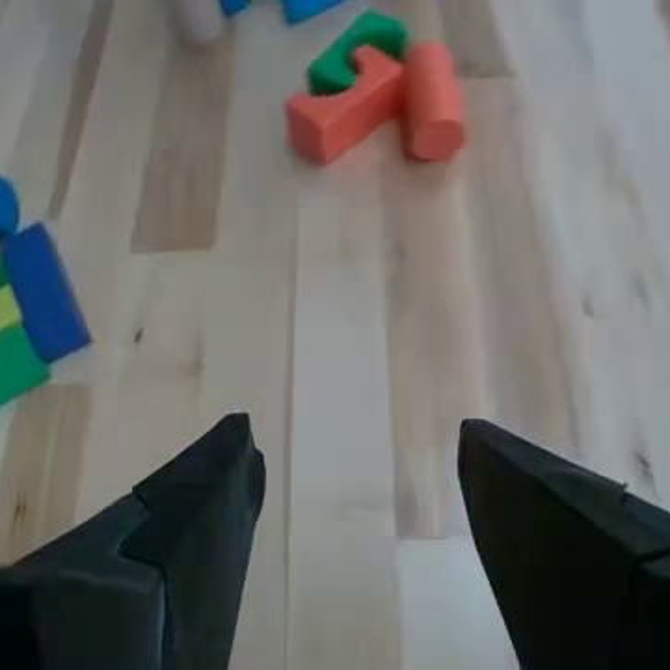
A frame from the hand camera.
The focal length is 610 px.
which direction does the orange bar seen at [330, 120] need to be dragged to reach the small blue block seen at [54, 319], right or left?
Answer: left
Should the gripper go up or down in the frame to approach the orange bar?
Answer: up
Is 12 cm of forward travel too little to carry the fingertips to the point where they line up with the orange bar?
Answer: Yes
